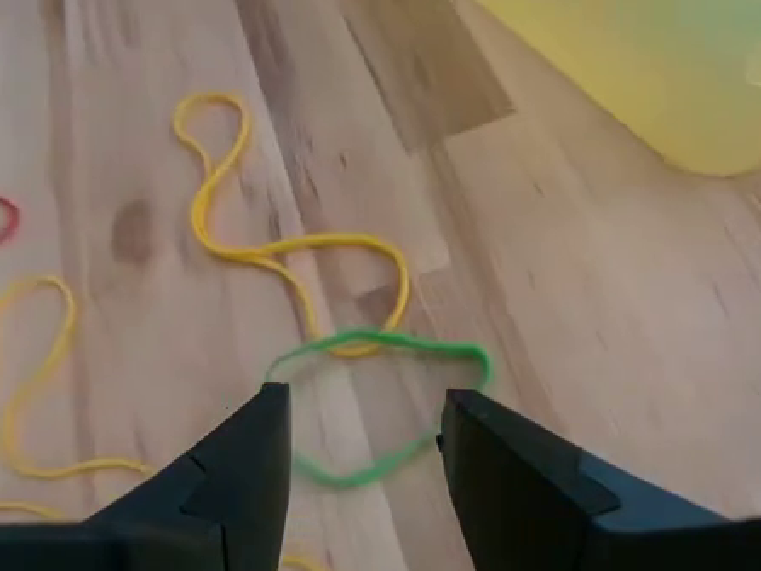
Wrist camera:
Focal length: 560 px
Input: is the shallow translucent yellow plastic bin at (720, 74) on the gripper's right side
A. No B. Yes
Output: B.
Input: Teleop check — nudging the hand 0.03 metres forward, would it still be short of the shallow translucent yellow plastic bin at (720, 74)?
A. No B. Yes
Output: B.
